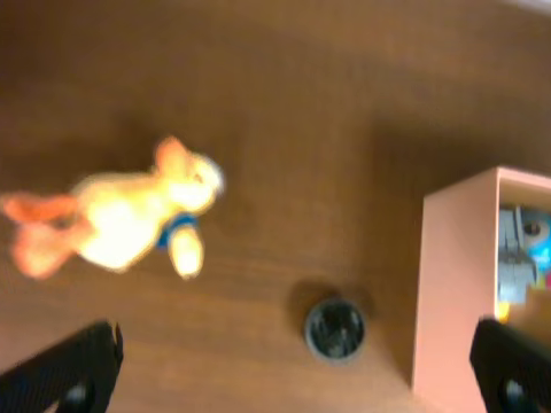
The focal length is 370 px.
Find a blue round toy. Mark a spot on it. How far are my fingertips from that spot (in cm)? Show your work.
Where the fingertips would meet: at (296, 339), depth ≈ 9.5 cm
Blue round toy: at (543, 244), depth ≈ 33.2 cm
Ahead = object depth − fingertip depth = 33.2 − 9.5 = 23.7 cm
Right of the fingertips ≈ 21.9 cm
Down from the fingertips ≈ 0.0 cm
Straight-line distance = √(ahead² + right² + down²) = √(23.7² + 21.9² + 0.0²) = 32.3 cm
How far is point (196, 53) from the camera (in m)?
0.358
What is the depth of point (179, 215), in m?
0.278
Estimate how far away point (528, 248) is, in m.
0.334
